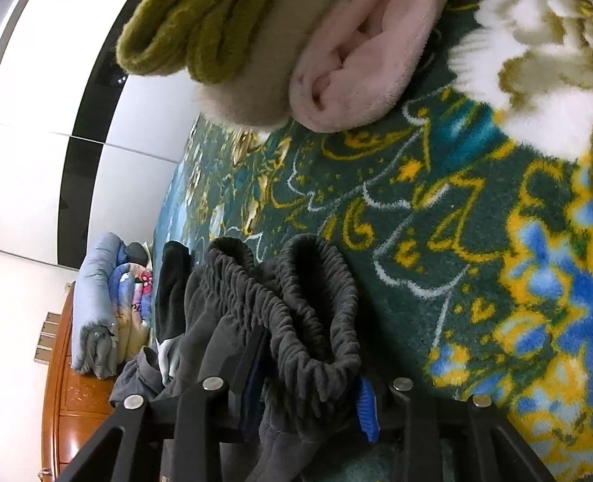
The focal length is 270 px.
(1) distance from camera to the blanket at (495, 238)? Report lengths in millimeters.
Solution: about 78 mm
(2) What's the depth to the trousers at (175, 303)? Report lengths in millimeters.
Solution: about 451 mm
(3) how far away is point (207, 193) from the camera in this shot
Report lengths in millimeters.
Solution: about 499 mm
(4) between point (333, 220) and point (265, 311) which is further from camera
Solution: point (333, 220)
(5) Let me know the depth of point (315, 161). Report lengths in millimeters.
Solution: about 186 mm
